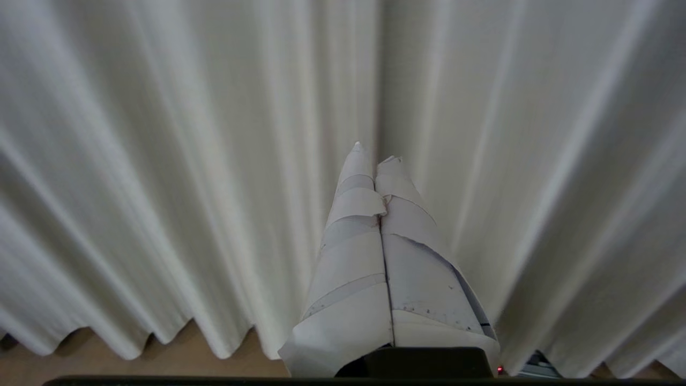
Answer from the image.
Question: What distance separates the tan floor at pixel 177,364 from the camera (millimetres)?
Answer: Depth: 1132 mm.

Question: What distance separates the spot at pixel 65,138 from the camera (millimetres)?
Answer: Depth: 694 mm.

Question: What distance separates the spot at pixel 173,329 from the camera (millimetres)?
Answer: Depth: 1126 mm.

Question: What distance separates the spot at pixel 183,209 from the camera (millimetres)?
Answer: Depth: 717 mm.

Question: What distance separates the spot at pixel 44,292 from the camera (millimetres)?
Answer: Depth: 1031 mm.

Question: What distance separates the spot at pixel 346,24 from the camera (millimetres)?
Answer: Depth: 434 mm.

